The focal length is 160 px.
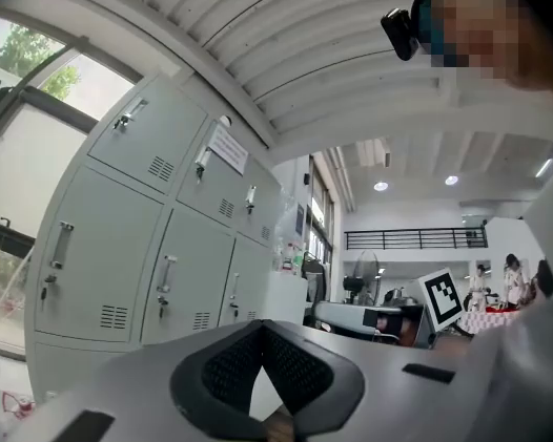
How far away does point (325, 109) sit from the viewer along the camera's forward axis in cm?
148.0

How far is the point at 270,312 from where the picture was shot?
785mm

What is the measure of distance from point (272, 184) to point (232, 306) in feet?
2.364

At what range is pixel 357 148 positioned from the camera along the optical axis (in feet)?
15.034

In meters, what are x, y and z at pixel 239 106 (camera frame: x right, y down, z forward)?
(-0.335, -1.136, 1.381)

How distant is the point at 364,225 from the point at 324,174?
2.896m

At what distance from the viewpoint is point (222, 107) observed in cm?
129.0

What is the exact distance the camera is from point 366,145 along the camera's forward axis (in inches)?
173.36

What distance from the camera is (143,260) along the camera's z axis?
0.340 metres

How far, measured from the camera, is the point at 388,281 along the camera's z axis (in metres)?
5.444

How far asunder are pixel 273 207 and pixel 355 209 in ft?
21.858

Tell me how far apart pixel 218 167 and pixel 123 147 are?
0.357m

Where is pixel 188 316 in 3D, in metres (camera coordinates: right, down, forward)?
(-0.288, 0.316, 0.422)

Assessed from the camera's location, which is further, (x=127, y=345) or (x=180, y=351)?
(x=127, y=345)

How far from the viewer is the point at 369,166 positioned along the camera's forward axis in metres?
5.064

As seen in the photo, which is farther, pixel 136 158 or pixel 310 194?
pixel 310 194

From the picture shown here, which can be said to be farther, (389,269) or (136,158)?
(389,269)
